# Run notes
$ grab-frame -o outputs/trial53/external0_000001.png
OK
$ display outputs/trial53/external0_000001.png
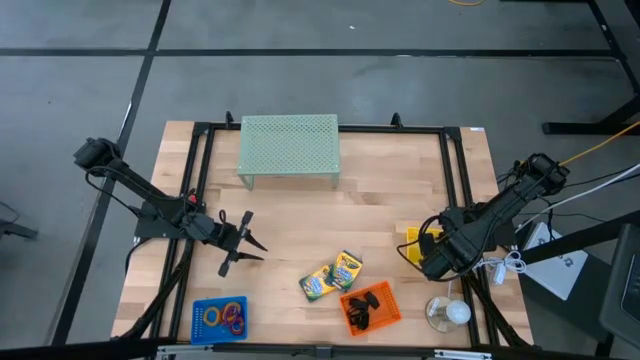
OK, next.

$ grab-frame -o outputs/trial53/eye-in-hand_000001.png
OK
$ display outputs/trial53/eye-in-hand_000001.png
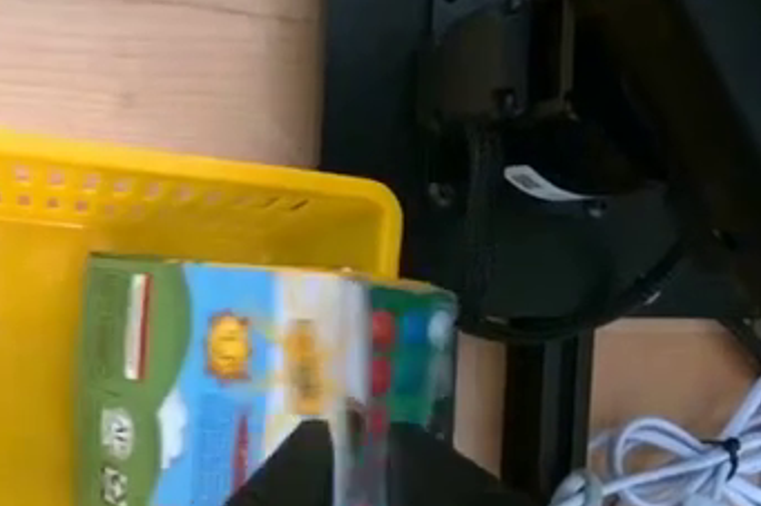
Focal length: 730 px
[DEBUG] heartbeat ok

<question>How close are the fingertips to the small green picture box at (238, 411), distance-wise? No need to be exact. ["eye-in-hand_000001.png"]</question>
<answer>3 centimeters.</answer>
